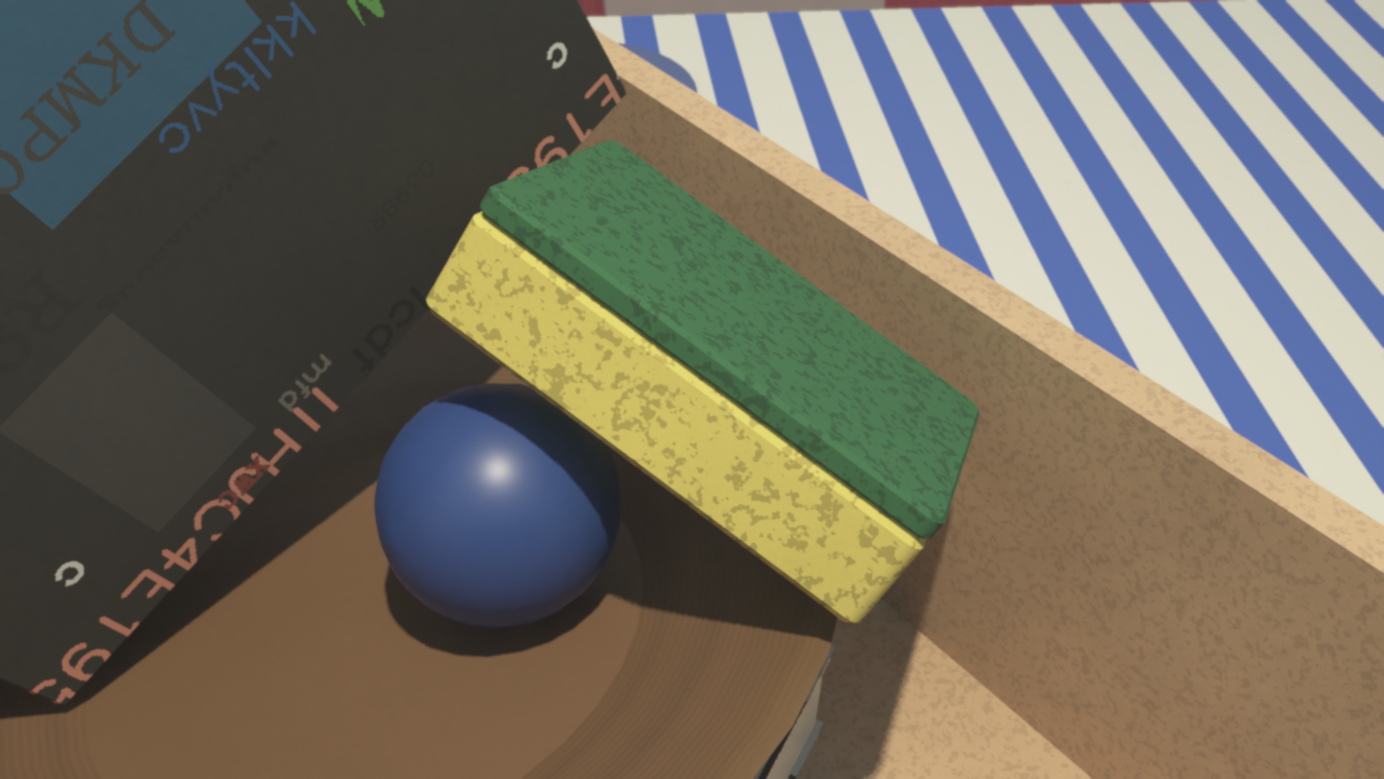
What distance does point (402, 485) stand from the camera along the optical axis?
298 millimetres

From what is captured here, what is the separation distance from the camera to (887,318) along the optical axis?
35.5 cm

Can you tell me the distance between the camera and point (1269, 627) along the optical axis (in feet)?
0.971

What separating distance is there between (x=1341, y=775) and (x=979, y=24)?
0.484 meters

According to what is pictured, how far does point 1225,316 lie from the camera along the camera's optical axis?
0.524 metres

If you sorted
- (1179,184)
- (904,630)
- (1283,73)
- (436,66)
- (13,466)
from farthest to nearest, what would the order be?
(1283,73) → (1179,184) → (904,630) → (436,66) → (13,466)

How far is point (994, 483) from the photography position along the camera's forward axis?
348 mm

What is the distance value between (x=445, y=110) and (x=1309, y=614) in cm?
21.7

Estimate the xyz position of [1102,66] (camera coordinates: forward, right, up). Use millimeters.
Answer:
(670, 199, 157)

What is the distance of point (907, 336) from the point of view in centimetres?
35.1

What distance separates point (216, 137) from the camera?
0.277 meters

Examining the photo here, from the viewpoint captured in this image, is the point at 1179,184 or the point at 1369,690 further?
the point at 1179,184

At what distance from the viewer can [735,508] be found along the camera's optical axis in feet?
0.902

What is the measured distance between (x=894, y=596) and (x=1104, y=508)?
0.320 feet

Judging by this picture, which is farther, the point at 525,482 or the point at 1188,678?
the point at 1188,678

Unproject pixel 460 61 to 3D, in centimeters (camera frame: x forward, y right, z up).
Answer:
(31.2, -5.2, 7.4)

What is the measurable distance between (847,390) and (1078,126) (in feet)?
1.268
